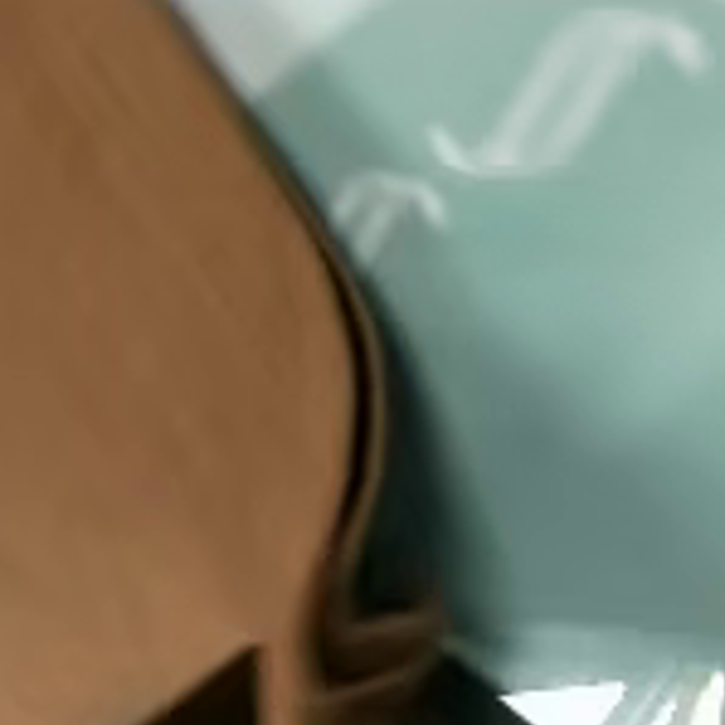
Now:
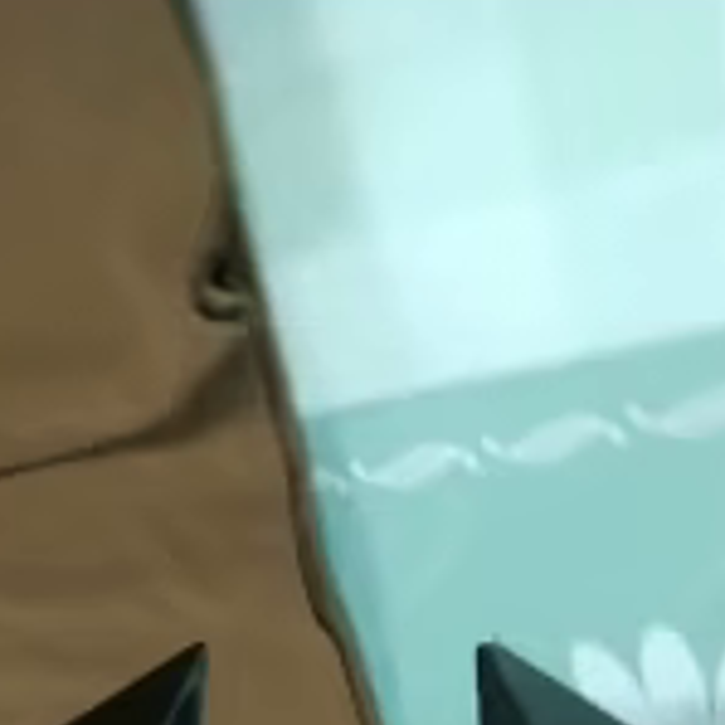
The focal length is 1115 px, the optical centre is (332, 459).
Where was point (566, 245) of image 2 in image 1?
out of view
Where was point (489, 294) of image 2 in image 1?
out of view
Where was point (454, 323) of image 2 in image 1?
out of view
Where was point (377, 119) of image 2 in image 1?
out of view
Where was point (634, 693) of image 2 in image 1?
out of view
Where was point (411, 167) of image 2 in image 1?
out of view
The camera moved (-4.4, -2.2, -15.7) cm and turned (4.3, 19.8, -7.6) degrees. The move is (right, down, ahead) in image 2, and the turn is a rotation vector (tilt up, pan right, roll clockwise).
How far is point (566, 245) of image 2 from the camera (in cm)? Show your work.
In image 1: out of view, so can't triangulate
Depth by eye ≈ 25.4 cm
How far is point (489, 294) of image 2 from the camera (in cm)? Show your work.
In image 1: out of view, so can't triangulate
Depth by eye ≈ 26.6 cm
